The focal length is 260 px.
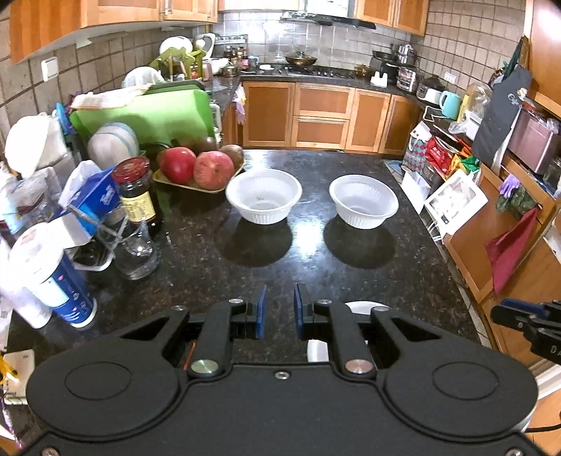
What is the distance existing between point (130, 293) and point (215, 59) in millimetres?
2662

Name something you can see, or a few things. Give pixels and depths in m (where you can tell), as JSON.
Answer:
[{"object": "dark speckled stone desk", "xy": [350, 267], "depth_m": 0.420}, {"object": "green plastic dish rack", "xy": [147, 112], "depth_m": 0.552}, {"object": "clear glass jar", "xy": [135, 251]}, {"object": "red lid", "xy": [131, 168], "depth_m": 0.363}]

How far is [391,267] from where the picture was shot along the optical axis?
16.62 inches

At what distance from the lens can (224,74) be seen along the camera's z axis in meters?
2.151

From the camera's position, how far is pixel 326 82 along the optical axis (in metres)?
2.277

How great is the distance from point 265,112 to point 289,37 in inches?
40.88

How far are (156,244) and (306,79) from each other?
2.411 m

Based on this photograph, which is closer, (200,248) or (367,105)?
(200,248)

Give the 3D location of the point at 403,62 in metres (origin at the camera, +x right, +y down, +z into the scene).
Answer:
(1.379, -1.939, 2.352)

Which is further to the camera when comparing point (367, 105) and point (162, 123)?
point (367, 105)

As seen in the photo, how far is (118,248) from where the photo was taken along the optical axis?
1.141 ft

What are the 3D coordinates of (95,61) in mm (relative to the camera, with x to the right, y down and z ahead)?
(-931, -826, 823)

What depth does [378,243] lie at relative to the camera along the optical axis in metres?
0.462

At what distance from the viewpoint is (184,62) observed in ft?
4.861

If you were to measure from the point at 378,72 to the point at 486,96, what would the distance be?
1.338 m

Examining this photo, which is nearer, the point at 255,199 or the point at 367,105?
the point at 255,199

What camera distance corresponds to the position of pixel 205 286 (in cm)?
37.5

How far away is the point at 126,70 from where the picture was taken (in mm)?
1148
